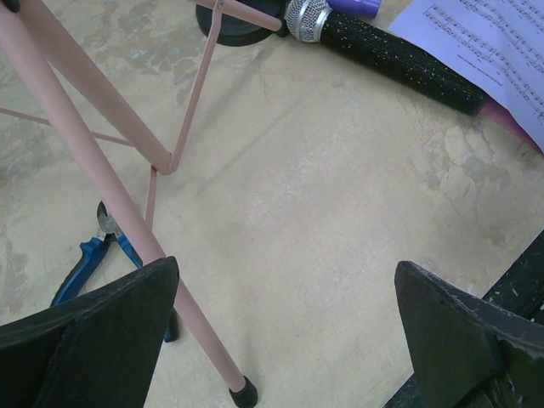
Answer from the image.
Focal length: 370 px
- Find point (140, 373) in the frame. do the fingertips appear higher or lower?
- Higher
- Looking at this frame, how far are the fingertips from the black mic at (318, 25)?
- 334 millimetres
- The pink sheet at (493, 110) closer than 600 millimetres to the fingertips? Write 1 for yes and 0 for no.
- 1
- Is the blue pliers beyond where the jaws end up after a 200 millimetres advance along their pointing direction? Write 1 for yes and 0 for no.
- 0
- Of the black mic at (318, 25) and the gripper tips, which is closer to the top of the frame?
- The black mic at (318, 25)
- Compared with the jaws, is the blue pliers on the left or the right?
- Left
